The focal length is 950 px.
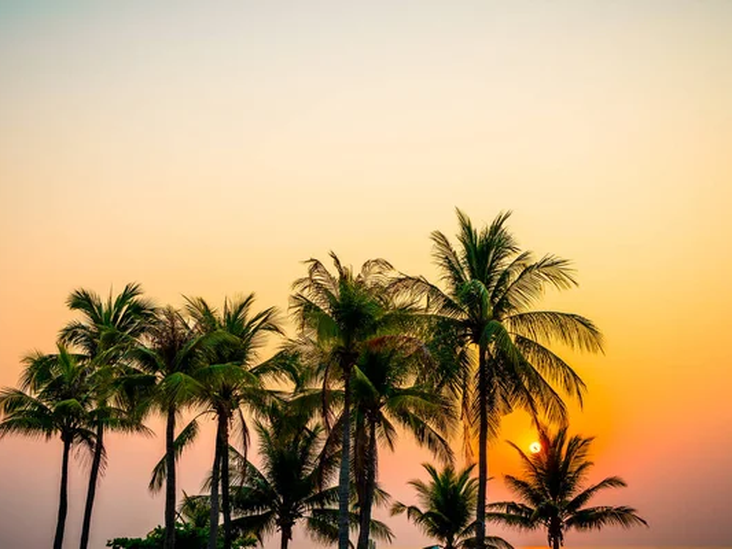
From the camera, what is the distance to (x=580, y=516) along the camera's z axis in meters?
57.9

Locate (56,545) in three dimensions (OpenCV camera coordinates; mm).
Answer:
(-14737, 12937, 45322)

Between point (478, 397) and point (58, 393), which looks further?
point (58, 393)

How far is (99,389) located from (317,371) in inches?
477

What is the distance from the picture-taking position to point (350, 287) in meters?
35.2

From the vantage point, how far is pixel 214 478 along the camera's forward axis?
41.7 metres

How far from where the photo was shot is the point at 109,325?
4843 centimetres

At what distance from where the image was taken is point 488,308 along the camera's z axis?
3723 cm

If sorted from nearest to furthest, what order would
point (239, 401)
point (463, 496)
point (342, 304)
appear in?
point (342, 304) < point (239, 401) < point (463, 496)

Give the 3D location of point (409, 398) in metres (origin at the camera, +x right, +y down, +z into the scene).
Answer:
(1.80, 5.08, 38.98)

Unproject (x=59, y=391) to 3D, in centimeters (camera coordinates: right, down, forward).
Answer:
(-1511, 579, 4688)

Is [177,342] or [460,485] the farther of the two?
[460,485]

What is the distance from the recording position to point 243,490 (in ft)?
168

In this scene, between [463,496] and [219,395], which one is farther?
[463,496]

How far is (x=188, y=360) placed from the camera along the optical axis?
40.3 metres

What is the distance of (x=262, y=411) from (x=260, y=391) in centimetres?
93

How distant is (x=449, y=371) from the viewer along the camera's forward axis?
38.2 m

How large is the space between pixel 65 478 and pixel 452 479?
24.6m

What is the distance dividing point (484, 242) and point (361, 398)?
8.33 m

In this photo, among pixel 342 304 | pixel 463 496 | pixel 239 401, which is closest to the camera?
pixel 342 304

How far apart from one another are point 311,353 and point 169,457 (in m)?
8.73

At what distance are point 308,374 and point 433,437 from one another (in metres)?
8.10

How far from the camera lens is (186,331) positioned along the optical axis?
41127mm
